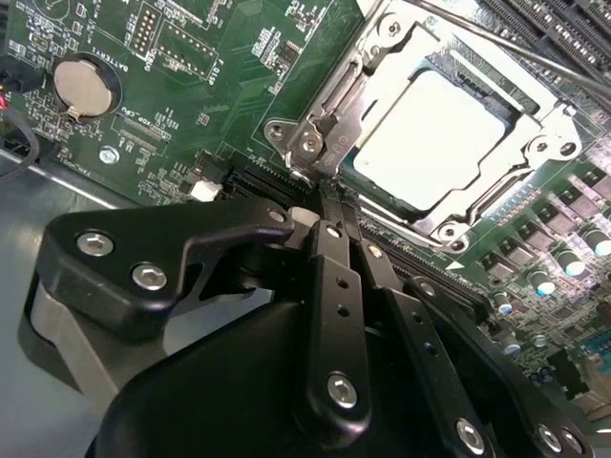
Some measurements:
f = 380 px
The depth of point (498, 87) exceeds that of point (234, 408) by 6 centimeters.
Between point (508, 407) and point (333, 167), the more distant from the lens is point (333, 167).
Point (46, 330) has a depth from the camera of 7 centimeters.
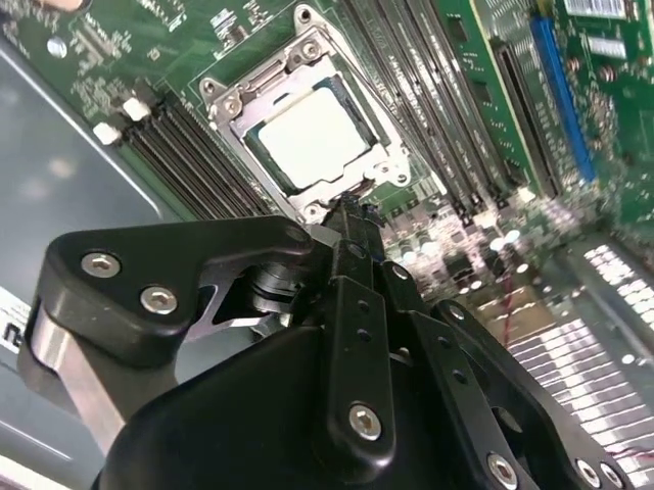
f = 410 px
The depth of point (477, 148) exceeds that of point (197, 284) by 13 centimeters.
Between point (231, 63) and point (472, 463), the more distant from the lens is point (231, 63).
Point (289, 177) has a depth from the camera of 21 centimeters.
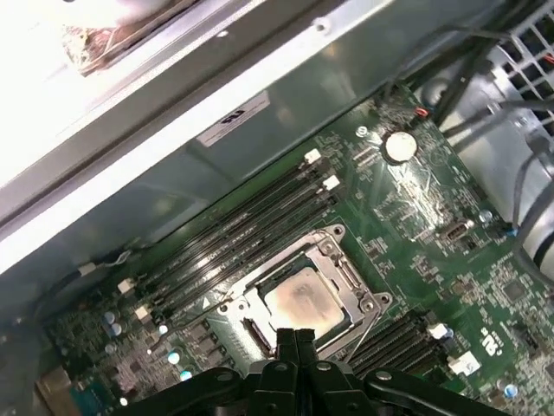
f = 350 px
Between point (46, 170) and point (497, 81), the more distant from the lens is point (497, 81).
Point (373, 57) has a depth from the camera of 17 centimeters.
